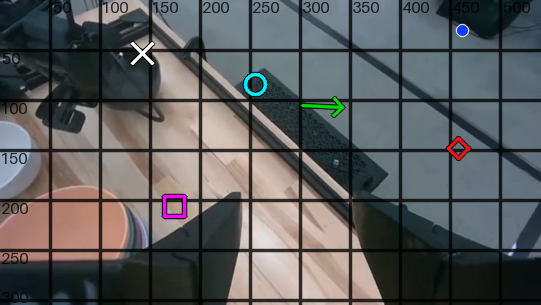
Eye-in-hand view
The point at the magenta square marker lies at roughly 0.50 m from the camera.
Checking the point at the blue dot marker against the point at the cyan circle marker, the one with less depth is the point at the cyan circle marker.
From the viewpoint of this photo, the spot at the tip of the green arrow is 1.77 m away.
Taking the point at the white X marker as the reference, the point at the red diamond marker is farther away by 1.07 m.
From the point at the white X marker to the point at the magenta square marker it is 0.33 m.
